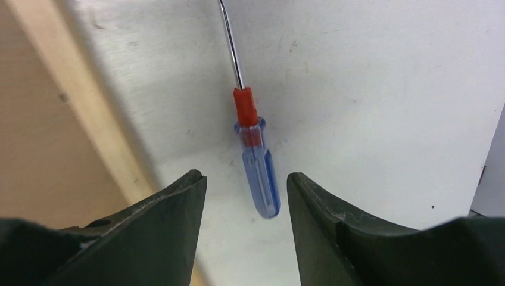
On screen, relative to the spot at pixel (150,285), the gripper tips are higher.
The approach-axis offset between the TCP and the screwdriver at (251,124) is 3.2 centimetres.
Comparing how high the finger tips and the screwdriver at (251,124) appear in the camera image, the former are lower.
